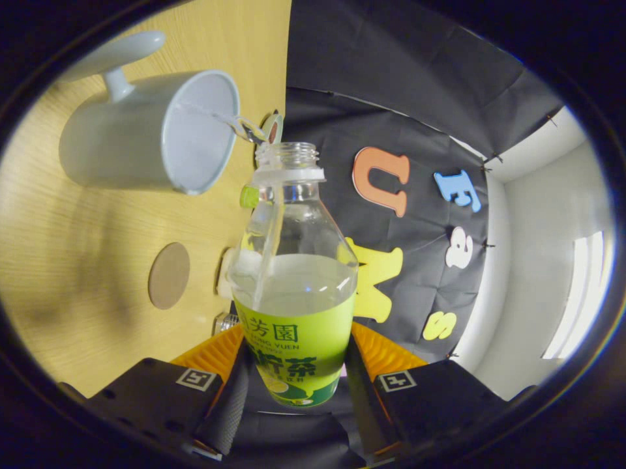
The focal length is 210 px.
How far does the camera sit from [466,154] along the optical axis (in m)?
0.968

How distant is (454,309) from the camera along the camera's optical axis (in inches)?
35.85

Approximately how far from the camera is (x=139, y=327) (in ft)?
0.536

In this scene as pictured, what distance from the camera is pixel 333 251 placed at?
90mm

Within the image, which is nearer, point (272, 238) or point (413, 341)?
point (272, 238)

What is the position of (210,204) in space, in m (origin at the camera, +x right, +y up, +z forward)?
(-0.186, 0.063, 0.349)

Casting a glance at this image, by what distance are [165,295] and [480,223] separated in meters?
1.480

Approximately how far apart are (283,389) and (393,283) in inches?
32.26

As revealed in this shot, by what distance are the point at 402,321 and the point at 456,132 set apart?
1.213 m

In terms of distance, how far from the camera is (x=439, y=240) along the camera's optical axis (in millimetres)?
892

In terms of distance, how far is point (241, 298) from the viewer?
8.5 centimetres

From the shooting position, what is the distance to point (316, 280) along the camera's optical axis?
0.271ft

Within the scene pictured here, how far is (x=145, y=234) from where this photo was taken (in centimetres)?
18.7

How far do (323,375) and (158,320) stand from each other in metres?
0.257

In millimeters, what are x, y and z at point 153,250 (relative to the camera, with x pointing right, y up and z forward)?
(-197, -22, 205)

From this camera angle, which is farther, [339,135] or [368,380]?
[339,135]

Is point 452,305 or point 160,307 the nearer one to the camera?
point 160,307
